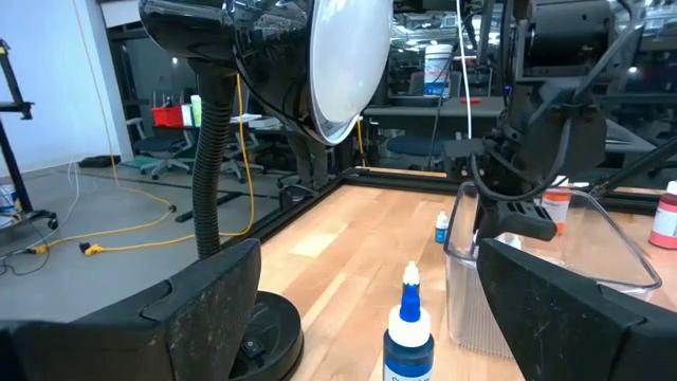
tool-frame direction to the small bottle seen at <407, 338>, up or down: down
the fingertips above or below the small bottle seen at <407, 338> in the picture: above
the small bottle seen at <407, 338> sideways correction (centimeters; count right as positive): 3.1
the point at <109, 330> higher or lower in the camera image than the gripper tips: lower
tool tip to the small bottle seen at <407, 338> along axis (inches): 3.0
